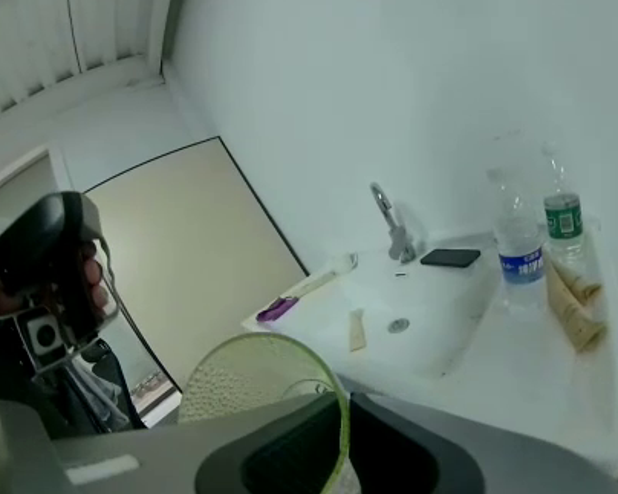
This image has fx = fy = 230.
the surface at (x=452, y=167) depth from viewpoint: 0.49 m
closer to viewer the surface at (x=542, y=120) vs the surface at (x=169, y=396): the surface at (x=542, y=120)
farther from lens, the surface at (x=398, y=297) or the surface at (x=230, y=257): the surface at (x=230, y=257)
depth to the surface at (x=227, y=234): 1.23 m
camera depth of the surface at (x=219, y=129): 1.34 m
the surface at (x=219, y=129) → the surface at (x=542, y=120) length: 1.50 m
